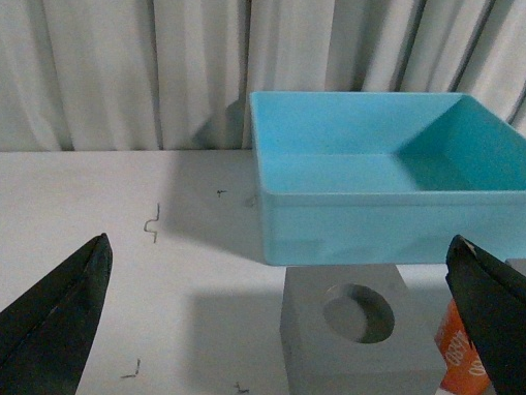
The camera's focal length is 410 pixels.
Still short of the round-recess cube at (349, 329) after the jaws advance 30 cm straight ahead? (yes/no)
no
For alignment with the round-recess cube at (349, 329), is a left correction of the hand required? (yes/no)
no
Relative to the claw's center line in the wrist camera, how far up or down is the round-recess cube at (349, 329) (centimeters)? Positive means down.
19.1
